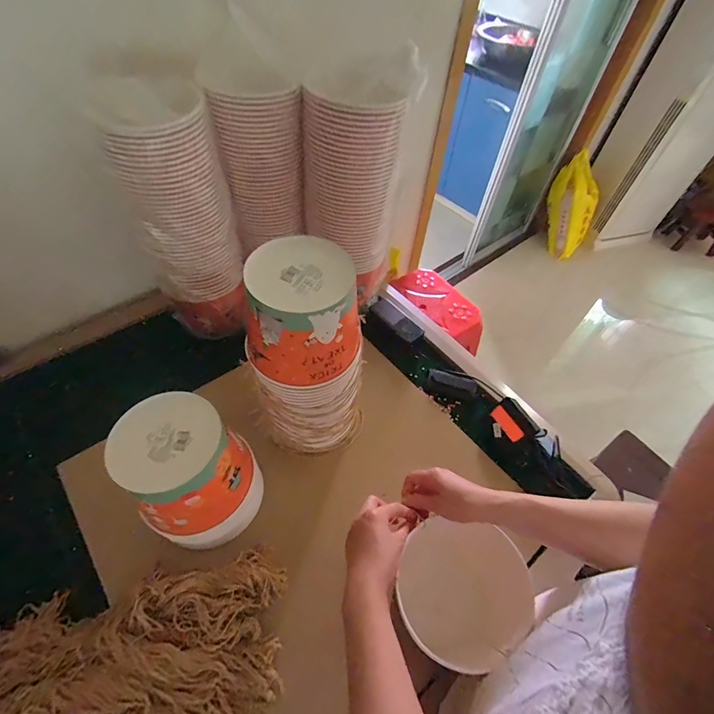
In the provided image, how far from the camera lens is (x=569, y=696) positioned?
26.4cm

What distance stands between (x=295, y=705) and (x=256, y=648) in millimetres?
82

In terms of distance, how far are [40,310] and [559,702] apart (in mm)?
944

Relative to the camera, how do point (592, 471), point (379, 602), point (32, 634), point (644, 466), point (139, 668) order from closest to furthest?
point (379, 602), point (139, 668), point (32, 634), point (592, 471), point (644, 466)

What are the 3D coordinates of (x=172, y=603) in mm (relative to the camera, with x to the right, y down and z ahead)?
(-236, 317, 479)

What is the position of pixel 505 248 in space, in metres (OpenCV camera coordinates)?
(0.940, -0.686, 2.388)

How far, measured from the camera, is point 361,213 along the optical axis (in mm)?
692

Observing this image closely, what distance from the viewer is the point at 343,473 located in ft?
2.269

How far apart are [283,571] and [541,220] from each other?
2274 millimetres

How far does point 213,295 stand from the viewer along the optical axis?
27.17 inches

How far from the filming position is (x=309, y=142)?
0.615m

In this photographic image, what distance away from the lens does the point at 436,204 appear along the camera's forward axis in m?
2.402

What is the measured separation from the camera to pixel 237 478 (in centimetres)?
50.2

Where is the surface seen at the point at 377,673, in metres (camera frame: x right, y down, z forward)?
(0.020, 0.305, 0.357)

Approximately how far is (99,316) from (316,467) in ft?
1.810

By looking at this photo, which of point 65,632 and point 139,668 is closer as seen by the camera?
point 139,668

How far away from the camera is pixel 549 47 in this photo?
4.774 feet

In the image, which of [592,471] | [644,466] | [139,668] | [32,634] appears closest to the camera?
[139,668]

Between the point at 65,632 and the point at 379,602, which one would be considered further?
the point at 65,632

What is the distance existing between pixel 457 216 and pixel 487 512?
236.5cm

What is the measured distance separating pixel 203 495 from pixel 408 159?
124.9cm

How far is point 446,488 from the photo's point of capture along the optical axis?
477 mm

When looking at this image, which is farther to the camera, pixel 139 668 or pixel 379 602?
pixel 139 668
